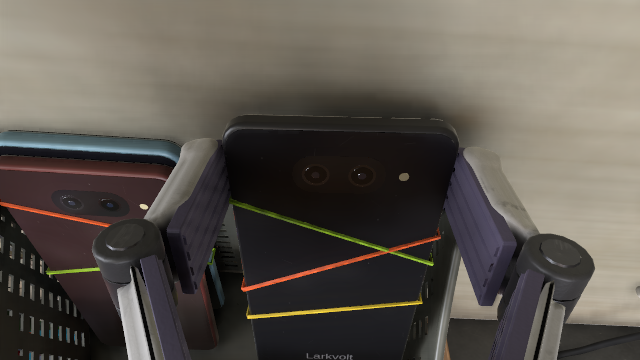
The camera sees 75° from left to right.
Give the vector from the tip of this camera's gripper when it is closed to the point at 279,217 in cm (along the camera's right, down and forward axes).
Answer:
(-2.0, 1.1, 1.1)

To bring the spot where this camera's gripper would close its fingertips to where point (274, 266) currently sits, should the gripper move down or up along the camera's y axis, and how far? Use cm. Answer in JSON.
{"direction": "down", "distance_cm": 3.2}

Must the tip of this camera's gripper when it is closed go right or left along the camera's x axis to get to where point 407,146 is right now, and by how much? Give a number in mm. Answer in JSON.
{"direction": "right", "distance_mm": 21}

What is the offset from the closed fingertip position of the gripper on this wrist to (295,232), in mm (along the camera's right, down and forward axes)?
(-15, 17, 17)

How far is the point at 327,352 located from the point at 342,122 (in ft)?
0.425

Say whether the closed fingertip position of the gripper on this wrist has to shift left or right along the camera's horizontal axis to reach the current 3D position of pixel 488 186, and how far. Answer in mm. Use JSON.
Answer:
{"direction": "right", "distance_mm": 41}

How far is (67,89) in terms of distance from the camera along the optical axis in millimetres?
142

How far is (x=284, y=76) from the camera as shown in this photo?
13.4 centimetres

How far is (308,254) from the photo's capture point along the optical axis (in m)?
0.161

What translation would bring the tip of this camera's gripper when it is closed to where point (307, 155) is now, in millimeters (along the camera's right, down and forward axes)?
(-10, -10, -5)

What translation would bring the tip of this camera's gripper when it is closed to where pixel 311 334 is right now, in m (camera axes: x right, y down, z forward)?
(-0.010, 0.070, 0.060)

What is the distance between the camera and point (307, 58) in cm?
12.7

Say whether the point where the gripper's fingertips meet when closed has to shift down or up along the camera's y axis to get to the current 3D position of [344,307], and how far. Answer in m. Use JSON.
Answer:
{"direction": "down", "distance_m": 0.053}

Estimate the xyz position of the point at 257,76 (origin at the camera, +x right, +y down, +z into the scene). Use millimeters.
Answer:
(-20, -33, 134)

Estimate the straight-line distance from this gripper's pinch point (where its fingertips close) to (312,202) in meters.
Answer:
0.012

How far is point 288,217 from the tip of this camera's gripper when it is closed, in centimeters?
2.3

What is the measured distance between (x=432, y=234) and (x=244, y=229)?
0.068 meters

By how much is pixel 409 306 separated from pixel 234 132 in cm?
10.8

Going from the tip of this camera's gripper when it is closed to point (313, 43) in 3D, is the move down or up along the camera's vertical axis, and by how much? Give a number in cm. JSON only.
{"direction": "up", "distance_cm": 4.2}

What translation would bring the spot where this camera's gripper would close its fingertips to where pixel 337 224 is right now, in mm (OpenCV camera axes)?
(0, 13, 14)
